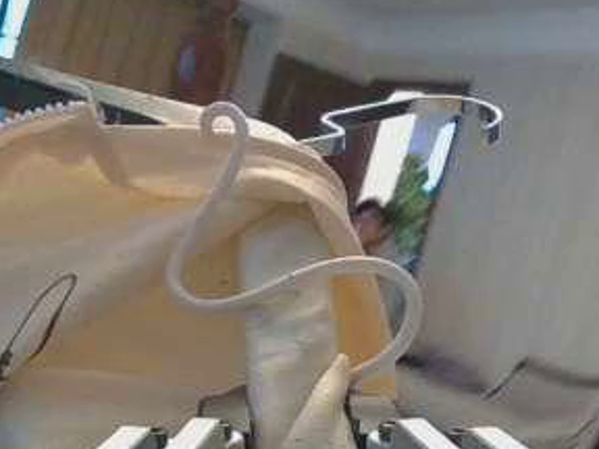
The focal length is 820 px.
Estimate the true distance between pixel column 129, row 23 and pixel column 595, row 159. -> ~307 cm.
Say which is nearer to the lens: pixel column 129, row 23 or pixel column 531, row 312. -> Pixel column 531, row 312.
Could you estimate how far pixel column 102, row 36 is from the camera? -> ~532 cm.
